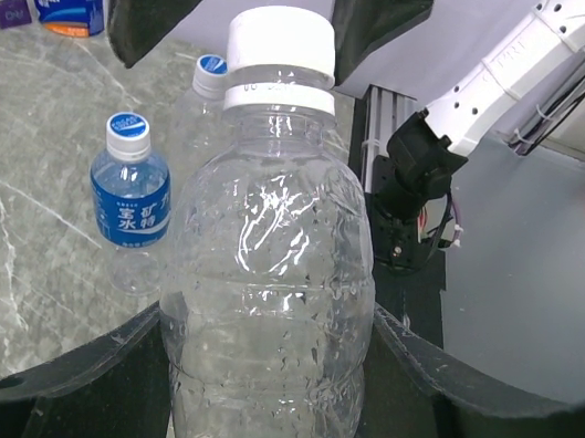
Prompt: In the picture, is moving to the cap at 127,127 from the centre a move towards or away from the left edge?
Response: Towards.

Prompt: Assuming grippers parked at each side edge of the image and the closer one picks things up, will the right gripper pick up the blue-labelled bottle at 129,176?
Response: No.

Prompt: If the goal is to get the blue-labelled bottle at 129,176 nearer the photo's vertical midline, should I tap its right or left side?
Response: Left.

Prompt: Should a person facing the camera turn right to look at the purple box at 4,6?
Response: Yes.

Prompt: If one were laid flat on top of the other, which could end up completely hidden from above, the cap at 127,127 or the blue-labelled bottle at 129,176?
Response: The cap.

